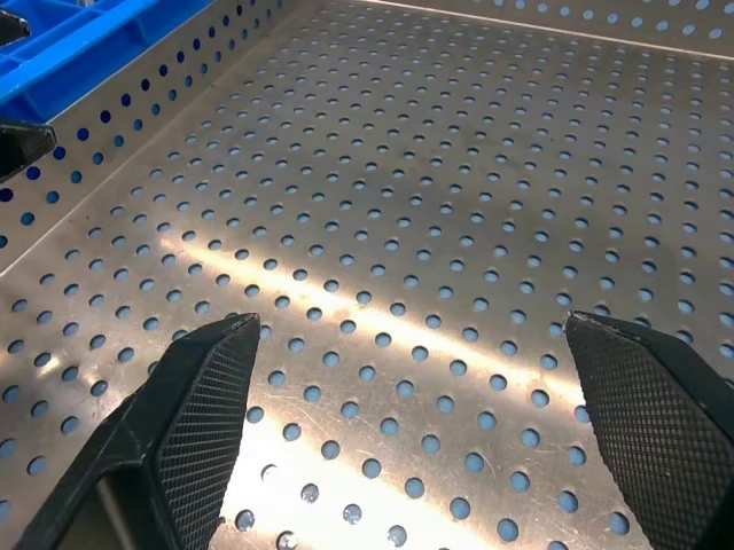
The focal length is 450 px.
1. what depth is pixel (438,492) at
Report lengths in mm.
170 millimeters
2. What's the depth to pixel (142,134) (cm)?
29.3 centimeters
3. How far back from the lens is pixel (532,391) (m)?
0.190 meters
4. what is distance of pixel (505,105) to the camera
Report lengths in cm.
30.3 centimeters
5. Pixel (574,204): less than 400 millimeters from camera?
yes
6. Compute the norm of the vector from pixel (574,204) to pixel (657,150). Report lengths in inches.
2.9 inches
